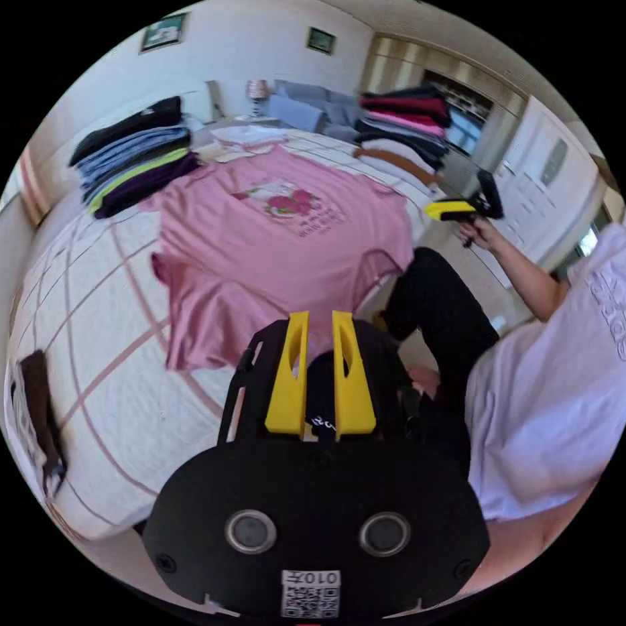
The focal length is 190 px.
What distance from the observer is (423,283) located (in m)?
0.451

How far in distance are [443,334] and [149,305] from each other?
610 millimetres

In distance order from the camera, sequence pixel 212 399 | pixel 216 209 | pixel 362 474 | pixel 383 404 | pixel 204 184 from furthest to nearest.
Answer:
pixel 204 184
pixel 216 209
pixel 212 399
pixel 383 404
pixel 362 474

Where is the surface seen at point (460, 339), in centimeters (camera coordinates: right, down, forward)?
(36.2, 6.3, 37.3)

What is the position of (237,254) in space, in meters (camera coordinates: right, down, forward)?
(-0.116, -0.091, 0.269)

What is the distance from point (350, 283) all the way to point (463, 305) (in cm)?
32.8

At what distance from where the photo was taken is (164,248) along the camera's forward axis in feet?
0.847

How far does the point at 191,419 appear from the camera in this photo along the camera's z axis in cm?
16.8

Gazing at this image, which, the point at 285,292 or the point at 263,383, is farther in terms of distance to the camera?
the point at 285,292

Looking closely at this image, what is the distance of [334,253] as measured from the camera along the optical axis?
31.0 cm

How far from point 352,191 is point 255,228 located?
11.93 inches

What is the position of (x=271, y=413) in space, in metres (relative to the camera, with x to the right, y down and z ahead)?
(-0.016, 0.038, 0.064)

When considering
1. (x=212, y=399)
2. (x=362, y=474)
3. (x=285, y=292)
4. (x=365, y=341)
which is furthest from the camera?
(x=285, y=292)

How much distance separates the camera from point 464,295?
1.277 feet

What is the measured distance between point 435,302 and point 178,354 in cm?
53.9

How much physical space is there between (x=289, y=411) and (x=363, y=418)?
0.028 m

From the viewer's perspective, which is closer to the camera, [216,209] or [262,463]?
[262,463]

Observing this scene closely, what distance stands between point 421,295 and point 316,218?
343 millimetres

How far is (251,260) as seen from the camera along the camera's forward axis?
26.8cm

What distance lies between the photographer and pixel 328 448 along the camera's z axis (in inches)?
1.92

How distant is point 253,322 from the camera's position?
22.3 centimetres

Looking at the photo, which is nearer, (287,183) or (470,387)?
(470,387)

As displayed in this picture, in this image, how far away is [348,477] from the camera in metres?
0.040
